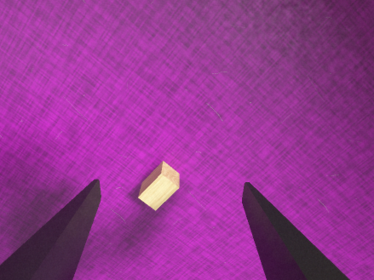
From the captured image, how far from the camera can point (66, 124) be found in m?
0.253

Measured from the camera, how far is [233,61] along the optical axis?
0.238 metres

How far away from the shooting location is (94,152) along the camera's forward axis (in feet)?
0.868

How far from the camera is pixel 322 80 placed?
0.246 metres

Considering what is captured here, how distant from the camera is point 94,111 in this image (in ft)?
0.817

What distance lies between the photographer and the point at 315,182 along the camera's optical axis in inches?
11.17

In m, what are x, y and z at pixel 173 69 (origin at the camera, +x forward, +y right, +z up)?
(0.238, -0.014, 0.066)

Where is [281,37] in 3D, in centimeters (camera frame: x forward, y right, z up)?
(23.2, 8.2, 9.0)

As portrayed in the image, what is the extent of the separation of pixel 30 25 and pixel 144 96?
0.120 m

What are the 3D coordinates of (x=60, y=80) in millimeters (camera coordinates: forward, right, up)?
(238, -124, 57)

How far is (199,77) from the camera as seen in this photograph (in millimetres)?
241

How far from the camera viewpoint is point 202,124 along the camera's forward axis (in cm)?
25.7

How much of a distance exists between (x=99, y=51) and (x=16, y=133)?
12.6cm

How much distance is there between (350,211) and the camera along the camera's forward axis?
29.8cm

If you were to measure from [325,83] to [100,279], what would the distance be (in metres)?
0.350
